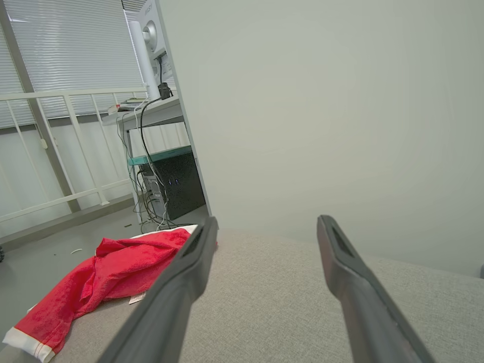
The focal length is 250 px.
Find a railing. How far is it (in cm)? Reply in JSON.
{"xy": [7, 97], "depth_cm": 155.9}
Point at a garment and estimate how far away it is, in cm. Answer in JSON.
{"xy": [119, 273], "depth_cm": 38.4}
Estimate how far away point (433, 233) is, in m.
0.559
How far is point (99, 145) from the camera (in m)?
2.079
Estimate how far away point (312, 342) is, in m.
0.257
